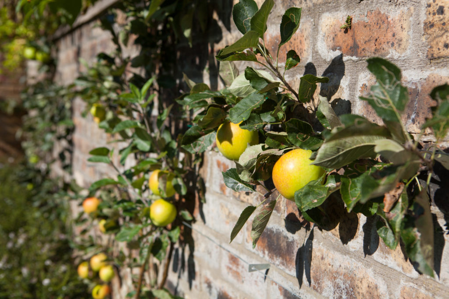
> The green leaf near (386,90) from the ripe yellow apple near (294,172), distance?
They're about 7 in apart.
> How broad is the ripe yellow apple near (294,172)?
Somewhere near 3 in.
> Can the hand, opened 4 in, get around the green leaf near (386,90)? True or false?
true
